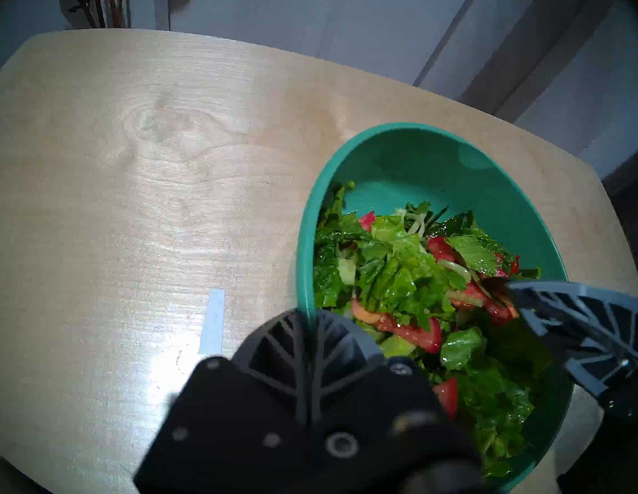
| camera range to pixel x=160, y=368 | 16.0 cm |
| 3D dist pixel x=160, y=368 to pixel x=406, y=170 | 23.0 cm |
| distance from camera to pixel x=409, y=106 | 36.6 cm |
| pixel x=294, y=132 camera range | 27.7 cm |
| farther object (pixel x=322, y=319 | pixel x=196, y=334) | Pixel x=196, y=334 |
